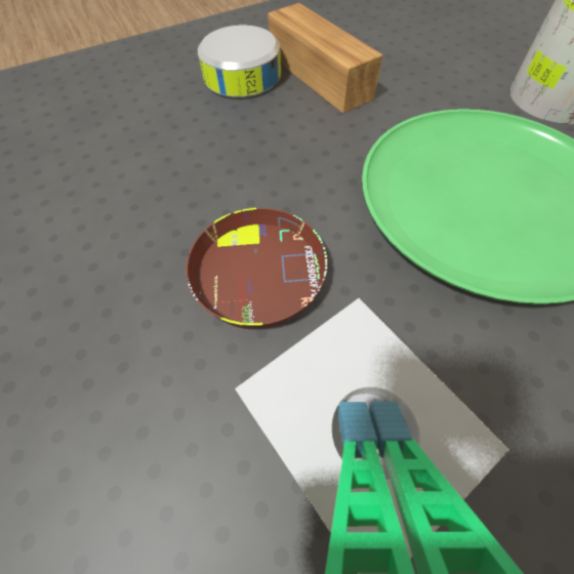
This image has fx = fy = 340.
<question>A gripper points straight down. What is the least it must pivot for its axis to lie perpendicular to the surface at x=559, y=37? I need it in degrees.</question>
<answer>About 89 deg</answer>
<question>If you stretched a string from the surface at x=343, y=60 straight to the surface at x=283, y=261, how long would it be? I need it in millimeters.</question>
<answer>About 205mm</answer>
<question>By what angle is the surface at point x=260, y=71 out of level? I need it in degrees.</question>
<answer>About 89 deg</answer>
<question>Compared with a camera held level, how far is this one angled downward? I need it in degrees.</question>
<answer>About 60 deg</answer>
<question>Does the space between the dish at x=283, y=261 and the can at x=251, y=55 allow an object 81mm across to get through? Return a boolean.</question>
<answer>True</answer>
